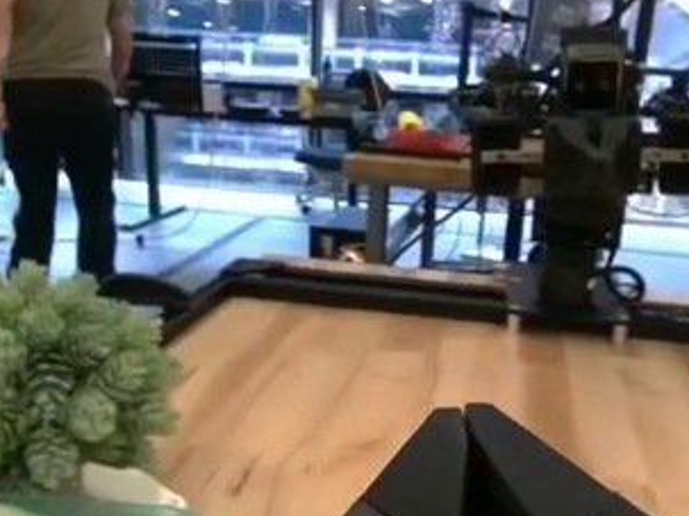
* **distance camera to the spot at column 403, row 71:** 4.600 meters
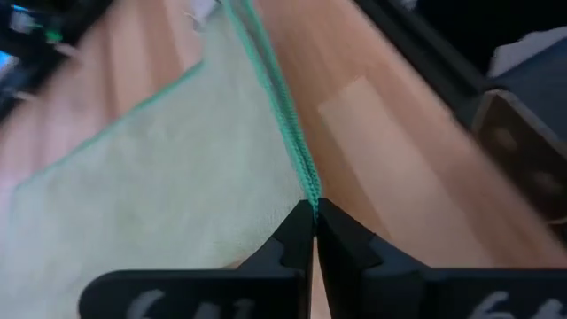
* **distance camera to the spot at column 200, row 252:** 0.190 meters
